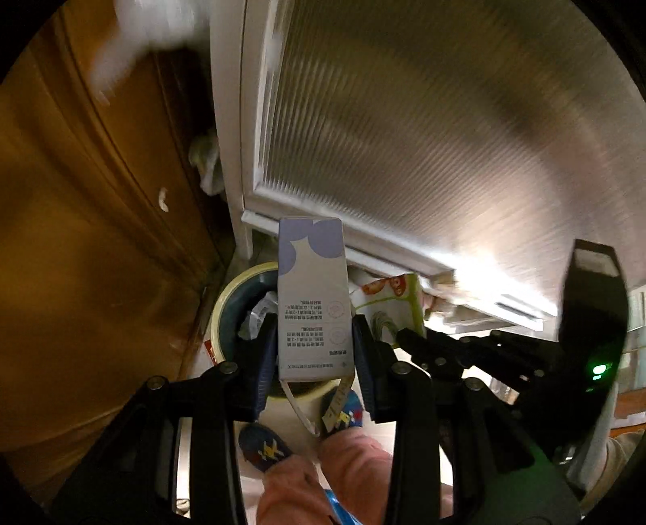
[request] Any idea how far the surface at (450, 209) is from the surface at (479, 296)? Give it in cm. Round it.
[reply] 16
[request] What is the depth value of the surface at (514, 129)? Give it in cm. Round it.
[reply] 9
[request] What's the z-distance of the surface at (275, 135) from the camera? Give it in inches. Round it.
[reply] 6
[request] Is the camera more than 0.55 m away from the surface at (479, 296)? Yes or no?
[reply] no
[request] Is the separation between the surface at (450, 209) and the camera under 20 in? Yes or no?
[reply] yes
